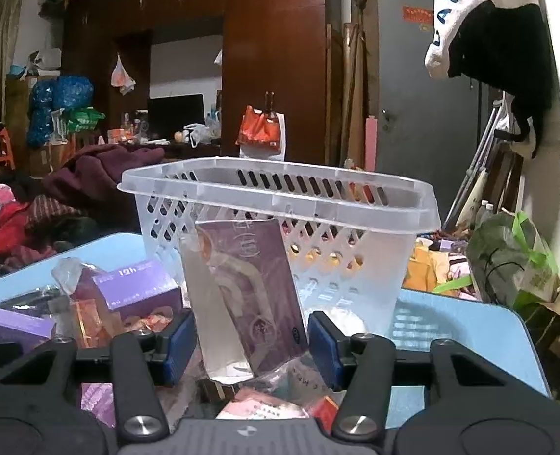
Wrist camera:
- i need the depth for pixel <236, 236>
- Its depth is about 136 millimeters.
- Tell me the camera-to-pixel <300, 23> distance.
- Somewhere near 2215 millimeters.
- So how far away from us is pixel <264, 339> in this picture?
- The camera is 122 millimeters from pixel <264, 339>.
